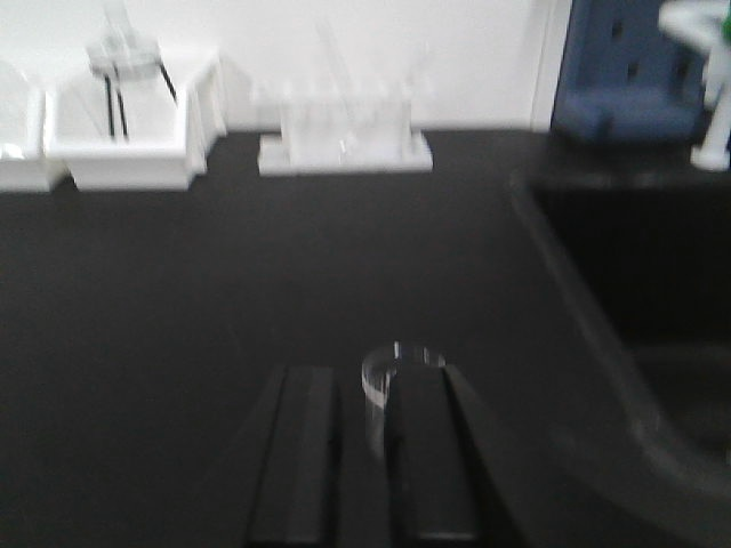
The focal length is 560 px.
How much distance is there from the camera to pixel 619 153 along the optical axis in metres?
0.735

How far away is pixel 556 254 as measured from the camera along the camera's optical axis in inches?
21.23

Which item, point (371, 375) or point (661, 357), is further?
point (661, 357)

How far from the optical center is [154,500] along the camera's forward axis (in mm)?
326

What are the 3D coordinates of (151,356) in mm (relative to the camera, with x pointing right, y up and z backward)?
(-159, -77, -427)

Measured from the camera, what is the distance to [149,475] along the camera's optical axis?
34.0 centimetres

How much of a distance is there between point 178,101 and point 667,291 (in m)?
0.648

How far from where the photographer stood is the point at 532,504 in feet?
0.232

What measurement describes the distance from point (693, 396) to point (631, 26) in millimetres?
491

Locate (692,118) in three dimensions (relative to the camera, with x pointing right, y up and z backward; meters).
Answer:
(0.421, 0.175, -0.733)

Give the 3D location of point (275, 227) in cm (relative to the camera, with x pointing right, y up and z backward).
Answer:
(-9.1, 2.8, -58.6)

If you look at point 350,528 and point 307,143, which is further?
point 307,143

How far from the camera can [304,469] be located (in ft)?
0.274

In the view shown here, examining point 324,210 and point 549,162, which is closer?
point 324,210

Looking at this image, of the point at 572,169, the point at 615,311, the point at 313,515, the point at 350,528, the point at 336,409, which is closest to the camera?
the point at 313,515

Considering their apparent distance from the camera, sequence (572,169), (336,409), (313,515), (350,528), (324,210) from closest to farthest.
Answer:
1. (313,515)
2. (336,409)
3. (350,528)
4. (324,210)
5. (572,169)

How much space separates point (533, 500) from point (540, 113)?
0.824m

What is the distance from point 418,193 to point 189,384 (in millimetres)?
350

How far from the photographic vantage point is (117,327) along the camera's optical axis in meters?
0.456

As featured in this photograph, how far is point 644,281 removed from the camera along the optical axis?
28.86 inches

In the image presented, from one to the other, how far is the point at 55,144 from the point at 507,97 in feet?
1.928

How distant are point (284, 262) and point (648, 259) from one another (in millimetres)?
468

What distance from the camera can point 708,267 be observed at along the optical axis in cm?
72.4
